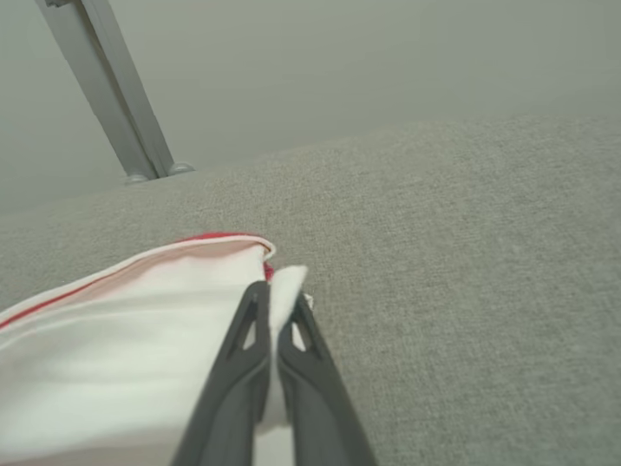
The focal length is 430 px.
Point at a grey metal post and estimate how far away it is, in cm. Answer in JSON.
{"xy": [94, 62], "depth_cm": 53.0}
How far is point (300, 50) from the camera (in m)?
0.519
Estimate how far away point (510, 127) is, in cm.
25.3
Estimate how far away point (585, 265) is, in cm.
16.1
